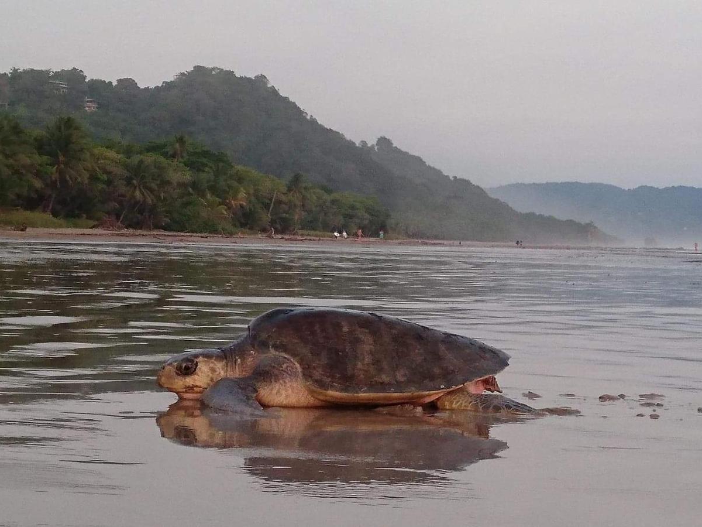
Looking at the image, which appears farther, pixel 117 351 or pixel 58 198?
pixel 58 198

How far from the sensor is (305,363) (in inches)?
241

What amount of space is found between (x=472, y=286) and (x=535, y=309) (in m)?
5.63

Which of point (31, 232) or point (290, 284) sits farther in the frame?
point (31, 232)

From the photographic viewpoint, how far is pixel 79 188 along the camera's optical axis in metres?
72.1

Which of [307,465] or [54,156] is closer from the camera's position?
[307,465]

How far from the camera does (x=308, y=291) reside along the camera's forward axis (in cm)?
1550

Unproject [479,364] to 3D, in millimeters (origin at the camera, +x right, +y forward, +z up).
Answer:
(861, 6571, -676)

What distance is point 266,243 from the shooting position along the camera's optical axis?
65623 mm

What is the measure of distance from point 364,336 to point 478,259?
3979 cm

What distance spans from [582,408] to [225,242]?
57.0 metres

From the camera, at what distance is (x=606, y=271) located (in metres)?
30.6

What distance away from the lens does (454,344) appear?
6621 mm

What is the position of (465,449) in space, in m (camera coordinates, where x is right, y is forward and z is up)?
(0.58, 4.97, -0.94)

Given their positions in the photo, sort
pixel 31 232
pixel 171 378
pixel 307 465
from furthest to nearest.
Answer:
pixel 31 232
pixel 171 378
pixel 307 465

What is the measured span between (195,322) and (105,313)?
49.8 inches

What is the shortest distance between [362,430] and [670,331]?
6.56m

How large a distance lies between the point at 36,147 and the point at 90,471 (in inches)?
2825

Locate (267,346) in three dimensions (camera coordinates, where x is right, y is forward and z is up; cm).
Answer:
(-53, 624, -53)

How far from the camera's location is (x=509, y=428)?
18.6 ft

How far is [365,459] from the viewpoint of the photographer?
4.61 metres

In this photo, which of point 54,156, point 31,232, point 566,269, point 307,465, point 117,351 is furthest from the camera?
point 54,156

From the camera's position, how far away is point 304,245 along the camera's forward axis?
6575 centimetres
